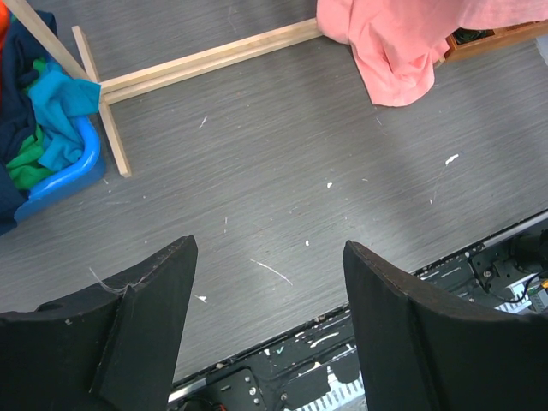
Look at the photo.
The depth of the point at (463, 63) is 25.2 inches.
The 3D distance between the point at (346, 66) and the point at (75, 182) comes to 19.6 inches.
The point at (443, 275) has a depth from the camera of 22.4 inches.
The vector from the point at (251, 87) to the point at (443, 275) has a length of 18.4 inches.
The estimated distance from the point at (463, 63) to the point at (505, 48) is 3.9 inches.
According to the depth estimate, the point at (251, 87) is 23.3 inches from the camera.
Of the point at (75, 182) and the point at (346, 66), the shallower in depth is the point at (75, 182).
